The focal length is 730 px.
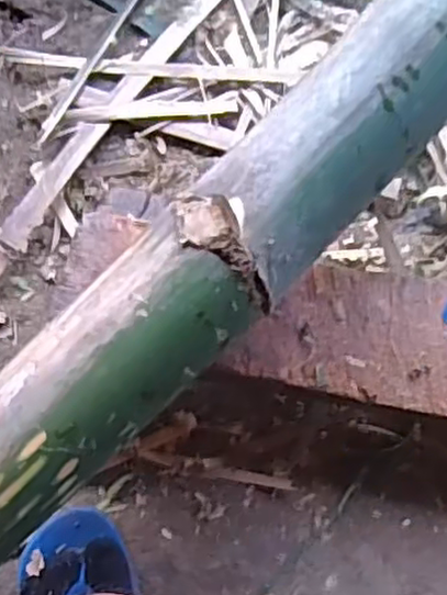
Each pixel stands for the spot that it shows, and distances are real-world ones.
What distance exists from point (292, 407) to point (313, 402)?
0.067 feet

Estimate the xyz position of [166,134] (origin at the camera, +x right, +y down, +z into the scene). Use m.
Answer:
(-0.058, -0.150, 0.743)

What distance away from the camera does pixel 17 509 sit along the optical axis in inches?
17.59

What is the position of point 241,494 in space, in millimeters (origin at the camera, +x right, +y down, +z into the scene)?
(16, 176, 639)

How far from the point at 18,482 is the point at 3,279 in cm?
28.4

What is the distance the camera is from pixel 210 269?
1.548 feet

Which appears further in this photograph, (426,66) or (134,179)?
(134,179)

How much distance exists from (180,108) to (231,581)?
17.71 inches

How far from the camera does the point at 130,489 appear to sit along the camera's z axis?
0.64 m

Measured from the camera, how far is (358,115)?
50.0 centimetres

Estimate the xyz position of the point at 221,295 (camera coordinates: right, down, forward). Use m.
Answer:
(-0.003, 0.001, 0.474)

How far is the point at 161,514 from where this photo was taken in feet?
2.07

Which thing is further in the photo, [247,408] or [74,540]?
[247,408]

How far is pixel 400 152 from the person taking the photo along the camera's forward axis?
0.52 meters

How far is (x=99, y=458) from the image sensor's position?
1.555 ft

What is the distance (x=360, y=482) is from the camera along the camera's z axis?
63.8 cm

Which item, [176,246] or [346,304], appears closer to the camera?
[176,246]

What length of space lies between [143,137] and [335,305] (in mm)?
268

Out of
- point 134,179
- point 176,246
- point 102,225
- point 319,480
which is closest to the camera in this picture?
point 176,246

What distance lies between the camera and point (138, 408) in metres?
0.47

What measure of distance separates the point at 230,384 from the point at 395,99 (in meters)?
0.28

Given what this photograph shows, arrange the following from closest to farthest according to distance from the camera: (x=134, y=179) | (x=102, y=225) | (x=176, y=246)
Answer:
(x=176, y=246)
(x=102, y=225)
(x=134, y=179)

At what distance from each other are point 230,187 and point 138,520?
0.31m
